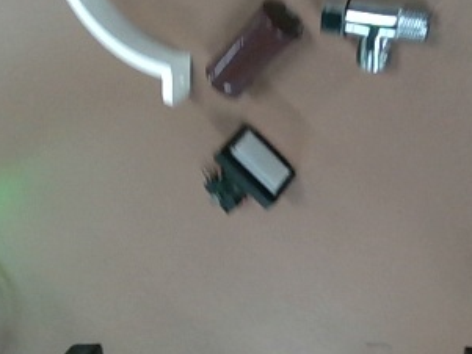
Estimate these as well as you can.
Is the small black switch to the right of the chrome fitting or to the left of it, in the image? Left.
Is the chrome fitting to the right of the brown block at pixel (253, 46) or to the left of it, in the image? Right.
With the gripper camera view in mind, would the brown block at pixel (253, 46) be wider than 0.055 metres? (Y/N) N.
